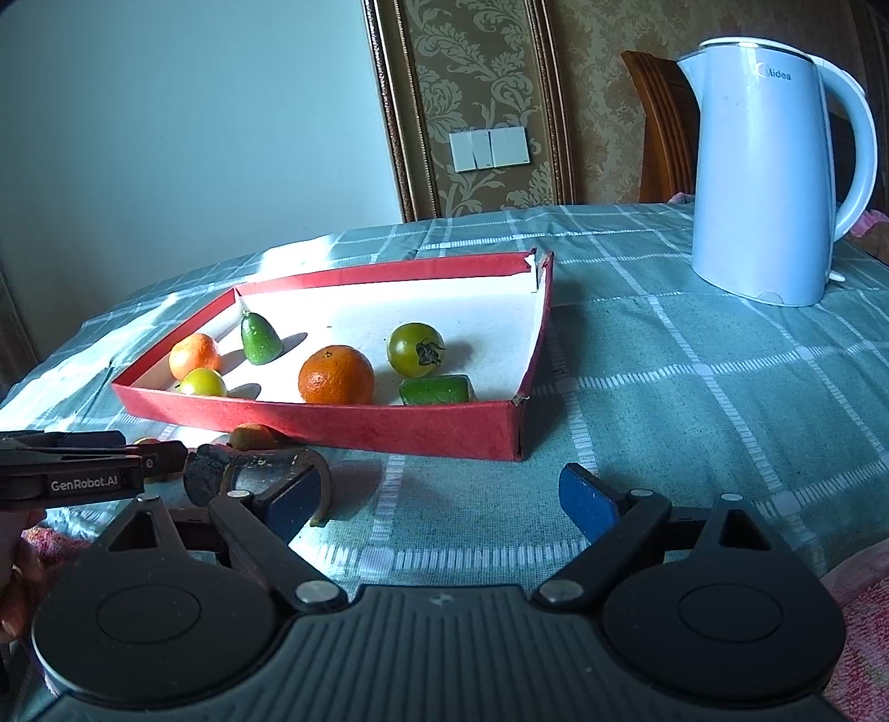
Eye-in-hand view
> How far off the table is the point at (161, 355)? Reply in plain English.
The point at (161, 355) is 0.023 metres above the table.
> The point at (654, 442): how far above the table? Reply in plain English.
Measured up from the table, the point at (654, 442) is at 0.000 metres.
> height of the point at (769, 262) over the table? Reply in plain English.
Measured up from the table, the point at (769, 262) is at 0.035 metres.
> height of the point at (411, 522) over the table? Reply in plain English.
Measured up from the table, the point at (411, 522) is at 0.000 metres.
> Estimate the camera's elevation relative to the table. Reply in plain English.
The camera is 0.140 metres above the table.
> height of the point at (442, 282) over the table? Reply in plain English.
Relative to the table, the height of the point at (442, 282) is 0.017 metres.
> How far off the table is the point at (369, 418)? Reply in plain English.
The point at (369, 418) is 0.028 metres above the table.
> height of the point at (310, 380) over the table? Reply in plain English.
Measured up from the table, the point at (310, 380) is at 0.030 metres.
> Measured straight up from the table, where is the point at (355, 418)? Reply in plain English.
Measured up from the table, the point at (355, 418) is at 0.027 metres.
